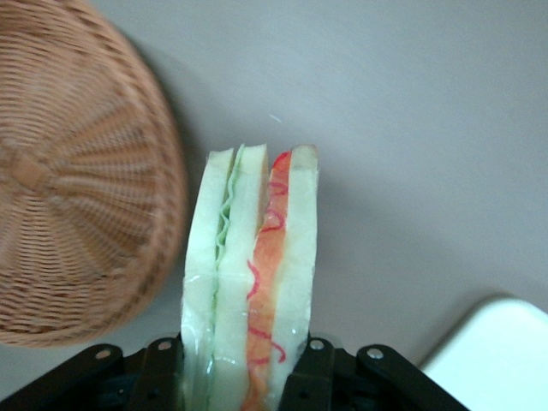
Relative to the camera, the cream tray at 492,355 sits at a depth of 30.9 cm.
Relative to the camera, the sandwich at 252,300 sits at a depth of 11.1 cm.
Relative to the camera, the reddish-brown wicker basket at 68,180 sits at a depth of 28.3 cm.
